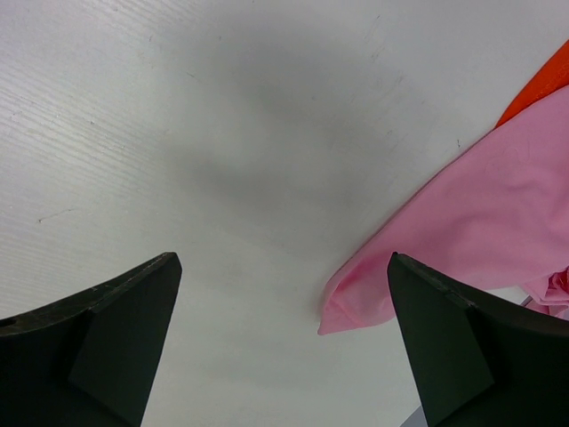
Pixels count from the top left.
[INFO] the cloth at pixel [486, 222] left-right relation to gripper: right
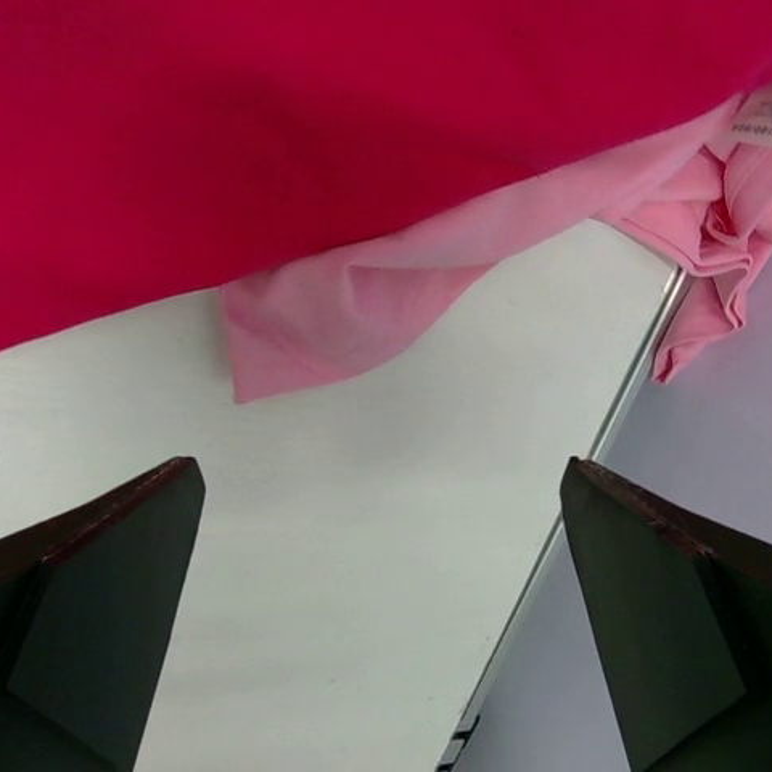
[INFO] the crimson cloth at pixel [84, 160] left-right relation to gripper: left
